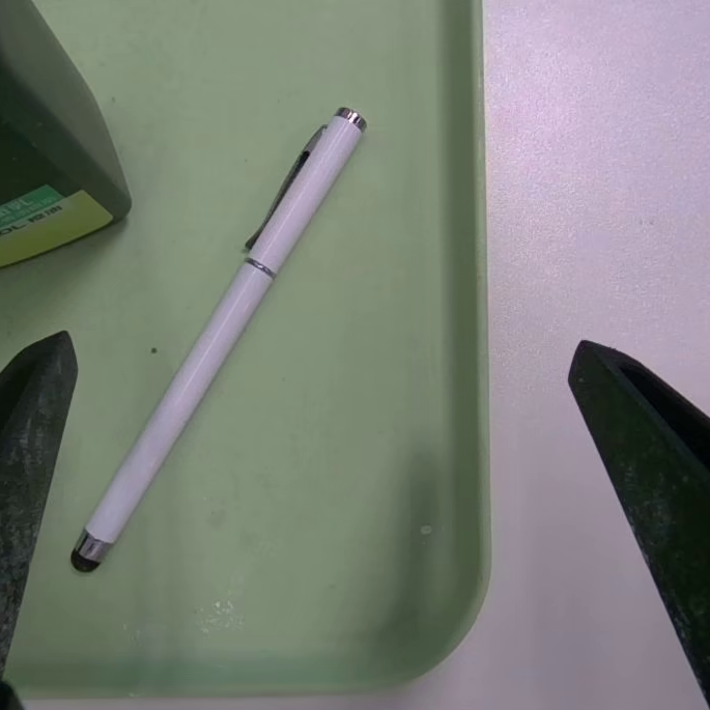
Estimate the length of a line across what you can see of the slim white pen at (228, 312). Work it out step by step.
Real size: about 14.0 cm
Edges: (75, 567), (352, 109)
Apparent size = sqrt((352 - 75)^2 + (567 - 109)^2) = 535 px
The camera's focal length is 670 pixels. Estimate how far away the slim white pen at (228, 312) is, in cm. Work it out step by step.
Depth = focal length * real size / apparent size = 670 * 14.0 / 535 = 17.5 cm
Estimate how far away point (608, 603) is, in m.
0.18
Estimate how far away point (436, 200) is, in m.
0.18
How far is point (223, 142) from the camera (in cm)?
18.0
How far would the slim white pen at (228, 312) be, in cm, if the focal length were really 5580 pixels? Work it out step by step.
Depth = focal length * real size / apparent size = 5580 * 14.0 / 535 = 146.0 cm
